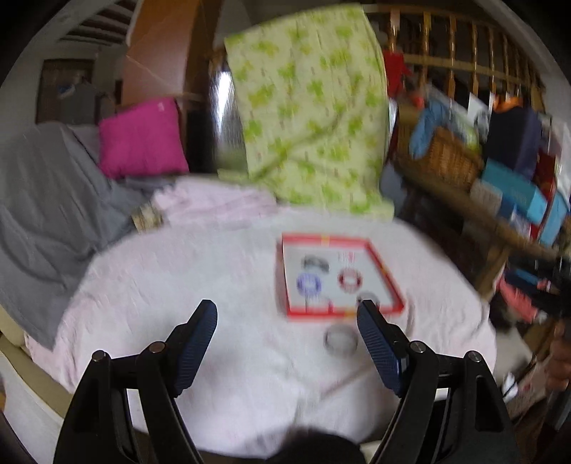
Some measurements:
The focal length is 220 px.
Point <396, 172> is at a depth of 1168 mm.
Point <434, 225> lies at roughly 1042 mm from the camera.
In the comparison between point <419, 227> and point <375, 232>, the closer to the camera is point <375, 232>.
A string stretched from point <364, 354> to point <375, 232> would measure 526 mm.
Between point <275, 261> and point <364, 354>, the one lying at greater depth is point <275, 261>.
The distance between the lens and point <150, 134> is 678 mm.
